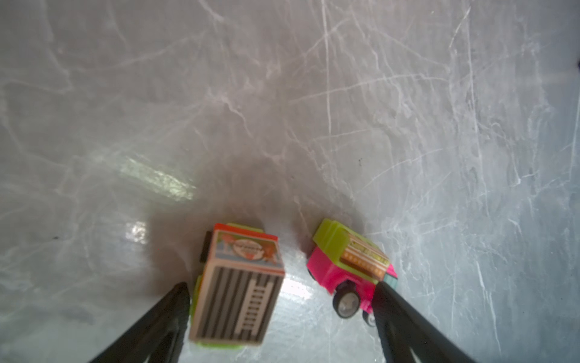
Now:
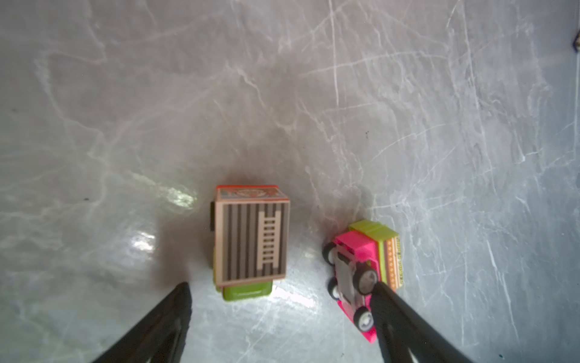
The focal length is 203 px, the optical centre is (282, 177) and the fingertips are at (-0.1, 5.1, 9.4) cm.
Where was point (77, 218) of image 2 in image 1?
[47, 257]
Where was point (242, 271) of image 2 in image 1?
[218, 331]
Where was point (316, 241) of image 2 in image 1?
[304, 270]
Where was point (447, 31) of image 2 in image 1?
[450, 52]
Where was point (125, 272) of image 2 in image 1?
[101, 308]
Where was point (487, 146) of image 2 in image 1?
[483, 170]
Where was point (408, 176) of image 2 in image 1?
[401, 202]
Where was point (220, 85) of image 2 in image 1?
[202, 113]
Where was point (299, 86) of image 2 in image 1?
[289, 113]
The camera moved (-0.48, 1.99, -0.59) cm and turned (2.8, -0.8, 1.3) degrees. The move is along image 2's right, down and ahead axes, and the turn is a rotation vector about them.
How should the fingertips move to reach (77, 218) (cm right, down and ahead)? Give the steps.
Match in image 1: (47, 257)
Lens distortion: small
Corrected for the turn = (47, 257) rotated by (-2.8, 0.8, -1.3) degrees = (51, 273)
Parallax in y = 273 - 218 = 55 px
Pixels from centre = 273 - 177 = 96 px
Depth = (focal length × move down - pixels from centre × move ahead) / parallax = (203 × 1.99 - 96 × (-0.59)) / 55 = (403.97 - (-56.64)) / 55 = 460.61 / 55 = 8.4 cm
Right of the camera = (x - centre x) × depth / focal length = (77 - 282) × 8.4 / 203 = -8.5 cm
Down from the camera = (y - centre y) × depth / focal length = (218 - 177) × 8.4 / 203 = 1.7 cm
Offset = (right, down, depth) - fingertips = (-8.5, 1.7, 8.4) - (-0.1, 5.1, 9.4) = (-8.4, -3.4, -1.0) cm
Between the fingers? no
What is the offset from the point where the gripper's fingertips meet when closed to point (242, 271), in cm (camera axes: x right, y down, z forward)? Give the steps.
Match in image 1: (218, 331)
Lens distortion: small
Corrected for the turn = (218, 331) rotated by (-2.8, 0.8, -1.3) degrees = (222, 348)
Parallax in y = 348 - 271 = 77 px
Pixels from centre = 348 - 177 = 171 px
Depth = (focal length × move down - pixels from centre × move ahead) / parallax = (203 × 1.99 - 171 × (-0.59)) / 77 = (403.97 - (-100.89)) / 77 = 504.86 / 77 = 6.6 cm
Right of the camera ≈ -1.3 cm
Down from the camera ≈ 2.8 cm
Offset = (right, down, depth) - fingertips = (-1.3, 2.8, 6.6) - (-0.1, 5.1, 9.4) = (-1.2, -2.3, -2.8) cm
Between the fingers? no
